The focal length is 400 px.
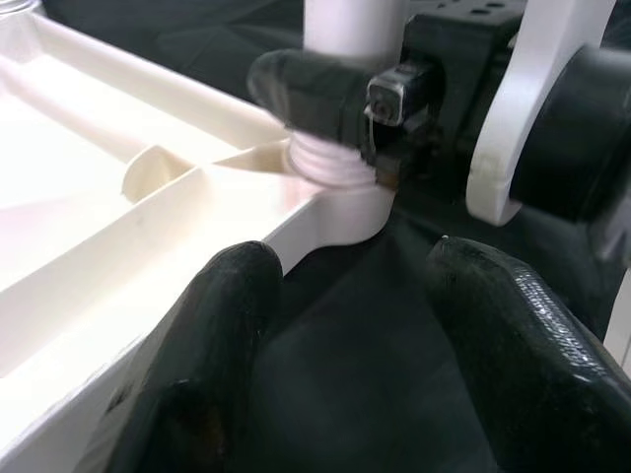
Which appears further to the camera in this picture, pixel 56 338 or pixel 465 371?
pixel 56 338

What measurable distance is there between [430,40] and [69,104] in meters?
0.230

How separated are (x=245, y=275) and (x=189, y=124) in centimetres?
20.2

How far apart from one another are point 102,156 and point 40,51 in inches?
7.15

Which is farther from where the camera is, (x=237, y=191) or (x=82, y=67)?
(x=82, y=67)

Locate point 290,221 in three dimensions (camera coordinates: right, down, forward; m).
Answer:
(-0.012, -0.006, 0.152)

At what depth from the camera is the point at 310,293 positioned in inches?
6.30

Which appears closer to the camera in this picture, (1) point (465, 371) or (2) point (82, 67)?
(1) point (465, 371)

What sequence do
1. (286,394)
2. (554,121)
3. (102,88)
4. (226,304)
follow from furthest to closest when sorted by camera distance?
(102,88), (286,394), (554,121), (226,304)

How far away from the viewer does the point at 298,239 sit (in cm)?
16.2

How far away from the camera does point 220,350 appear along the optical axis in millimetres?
63

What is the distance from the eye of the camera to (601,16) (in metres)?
0.096

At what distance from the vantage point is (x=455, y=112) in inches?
4.23

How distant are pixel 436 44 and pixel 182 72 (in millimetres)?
213

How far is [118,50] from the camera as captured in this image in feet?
0.889

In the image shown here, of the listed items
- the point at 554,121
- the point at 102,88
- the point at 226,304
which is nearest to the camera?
the point at 226,304

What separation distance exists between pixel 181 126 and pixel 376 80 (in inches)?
7.29

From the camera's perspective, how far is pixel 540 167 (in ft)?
0.323

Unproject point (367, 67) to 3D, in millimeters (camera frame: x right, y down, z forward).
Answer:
(15, -55, 130)

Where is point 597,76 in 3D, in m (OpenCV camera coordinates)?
(0.063, -0.037, 0.092)

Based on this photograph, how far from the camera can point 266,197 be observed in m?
0.169

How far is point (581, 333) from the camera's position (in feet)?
0.200

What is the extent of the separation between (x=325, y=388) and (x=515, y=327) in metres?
0.083
